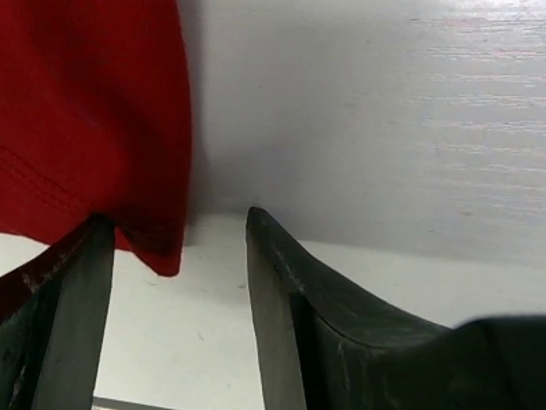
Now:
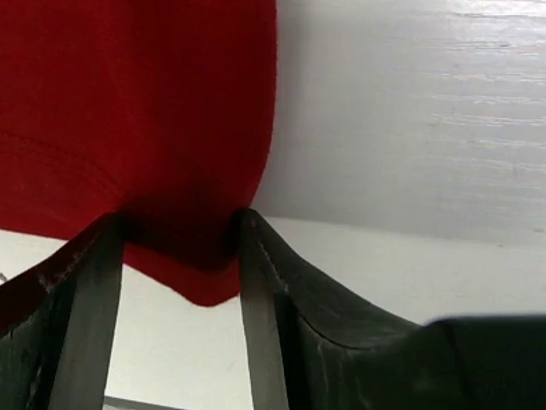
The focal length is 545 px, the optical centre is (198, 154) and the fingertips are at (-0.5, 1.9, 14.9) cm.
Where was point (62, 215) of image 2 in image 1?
out of view
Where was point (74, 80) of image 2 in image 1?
out of view
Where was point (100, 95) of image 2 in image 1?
[8, 81]
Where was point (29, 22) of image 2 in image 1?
out of view
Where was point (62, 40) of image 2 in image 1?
out of view
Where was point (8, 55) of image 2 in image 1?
out of view
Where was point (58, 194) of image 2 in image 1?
out of view
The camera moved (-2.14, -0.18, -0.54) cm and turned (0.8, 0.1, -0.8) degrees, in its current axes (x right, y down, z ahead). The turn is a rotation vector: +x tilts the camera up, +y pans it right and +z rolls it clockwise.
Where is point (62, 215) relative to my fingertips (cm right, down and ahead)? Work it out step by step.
Match in image 1: out of view, so can't triangulate
Estimated depth ≈ 16.5 cm
Right of the camera = (x − centre x) × depth / focal length = (62 − 198) × 16.5 / 545 = -4.1 cm
Down from the camera = (y − centre y) × depth / focal length = (215 − 154) × 16.5 / 545 = 1.8 cm
From the fingertips = (right, down, depth) − fingertips = (-4.1, 1.8, 16.5) − (-0.5, 1.9, 14.9) = (-3.6, -0.1, 1.6) cm
Between the fingers? maybe
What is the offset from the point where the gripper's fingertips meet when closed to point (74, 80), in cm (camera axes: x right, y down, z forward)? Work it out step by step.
Match in image 1: out of view, so can't triangulate
Estimated depth ≈ 13.8 cm
Right of the camera = (x − centre x) × depth / focal length = (74 − 198) × 13.8 / 545 = -3.1 cm
Down from the camera = (y − centre y) × depth / focal length = (80 − 154) × 13.8 / 545 = -1.9 cm
From the fingertips = (right, down, depth) − fingertips = (-3.1, -1.9, 13.8) − (-0.5, 1.9, 14.9) = (-2.6, -3.8, -1.1) cm
Between the fingers? no
